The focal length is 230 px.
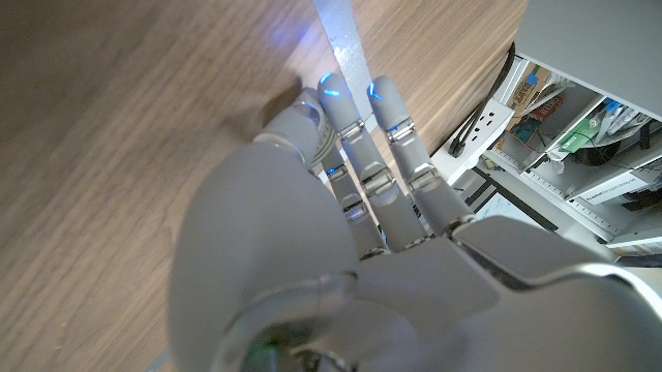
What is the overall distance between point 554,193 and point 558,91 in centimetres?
71.5

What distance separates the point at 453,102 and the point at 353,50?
0.216 metres

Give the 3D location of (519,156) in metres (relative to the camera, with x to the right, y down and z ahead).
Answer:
(1.475, -0.296, 1.800)

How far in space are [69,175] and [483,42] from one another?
33.5cm

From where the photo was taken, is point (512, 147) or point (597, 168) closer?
point (597, 168)

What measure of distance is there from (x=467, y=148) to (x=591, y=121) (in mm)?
1338

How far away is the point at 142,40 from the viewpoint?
7.8 cm

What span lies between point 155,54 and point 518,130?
2.269m

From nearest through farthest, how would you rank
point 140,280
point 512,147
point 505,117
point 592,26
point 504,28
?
point 140,280, point 504,28, point 505,117, point 592,26, point 512,147

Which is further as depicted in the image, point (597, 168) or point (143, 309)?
point (597, 168)

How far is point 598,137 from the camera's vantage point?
116.1 cm

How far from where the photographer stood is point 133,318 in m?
0.163

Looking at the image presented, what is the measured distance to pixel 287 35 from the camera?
4.20 inches

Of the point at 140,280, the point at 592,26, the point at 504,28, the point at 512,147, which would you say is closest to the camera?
the point at 140,280

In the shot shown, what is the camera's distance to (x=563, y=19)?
3.509 feet

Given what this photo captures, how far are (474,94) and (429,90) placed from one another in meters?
0.141

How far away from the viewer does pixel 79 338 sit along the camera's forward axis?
5.59 inches

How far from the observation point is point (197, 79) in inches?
3.73

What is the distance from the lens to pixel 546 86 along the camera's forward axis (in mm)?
1253

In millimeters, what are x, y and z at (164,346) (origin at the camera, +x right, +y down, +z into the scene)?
(-157, 129, 215)

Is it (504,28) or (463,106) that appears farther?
(463,106)

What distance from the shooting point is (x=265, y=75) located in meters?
0.112

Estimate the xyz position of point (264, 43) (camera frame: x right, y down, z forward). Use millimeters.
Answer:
(-30, -63, 103)
